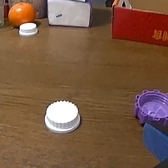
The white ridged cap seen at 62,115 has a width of 41 mm.
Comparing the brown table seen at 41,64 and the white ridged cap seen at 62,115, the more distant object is the brown table.
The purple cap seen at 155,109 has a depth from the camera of 275 mm.
